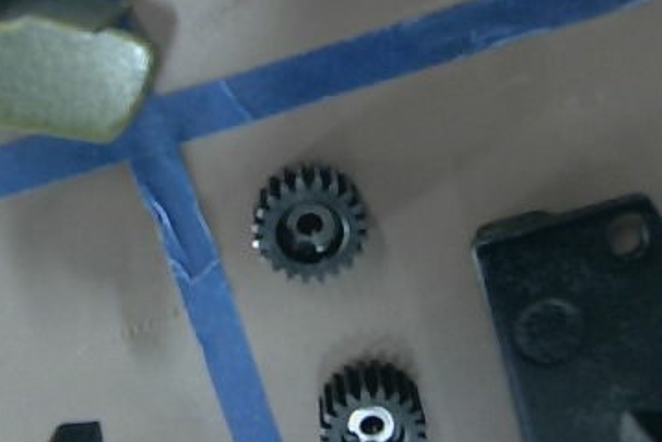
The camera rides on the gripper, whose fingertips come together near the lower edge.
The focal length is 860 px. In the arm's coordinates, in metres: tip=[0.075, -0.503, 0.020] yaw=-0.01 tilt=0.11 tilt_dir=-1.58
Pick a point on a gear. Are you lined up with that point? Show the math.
Gear: pixel (368, 417)
Spot straight below the gripper: (351, 393)
Error right in the picture ~ 0.004 m
Error up in the picture ~ -0.006 m
Picture right, in the arm's axes = (cos(yaw), sin(yaw)) = (cos(-0.01), sin(-0.01)) = (1.000, -0.010)
Picture up, in the arm's axes = (-sin(yaw), cos(yaw)) = (0.010, 1.000)
Move = error right * picture right + error up * picture up = 0.004 * (1.000, -0.010) + (-0.006) * (0.010, 1.000) = (0.004, -0.006) m
Goal = tip + move = (0.075, -0.503) + (0.004, -0.006) = (0.079, -0.509) m
Length of the move = sqrt(0.004**2 + (-0.006)**2) = 0.007 m
Lined up (within 0.02 m)? 0.007 < 0.02, so yes
